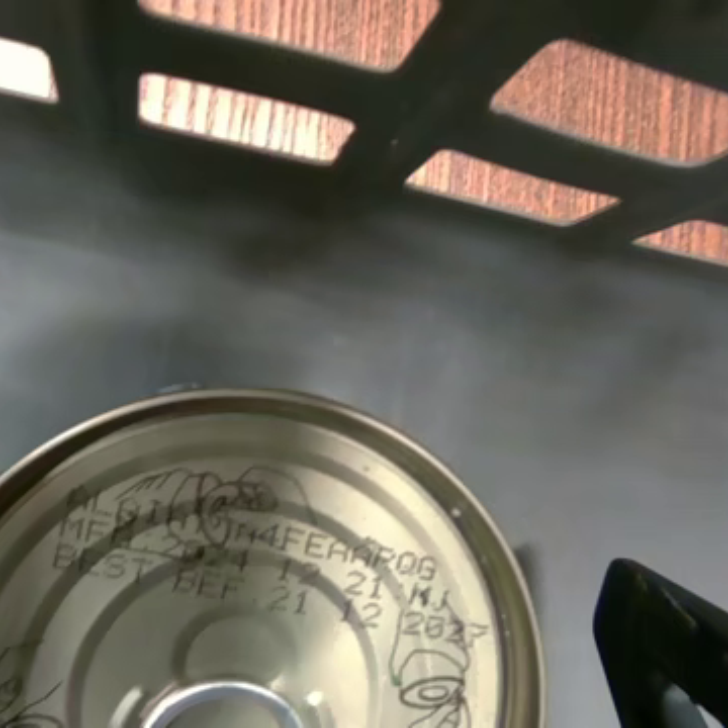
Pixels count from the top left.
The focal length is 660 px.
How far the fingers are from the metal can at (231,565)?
1.9 centimetres.
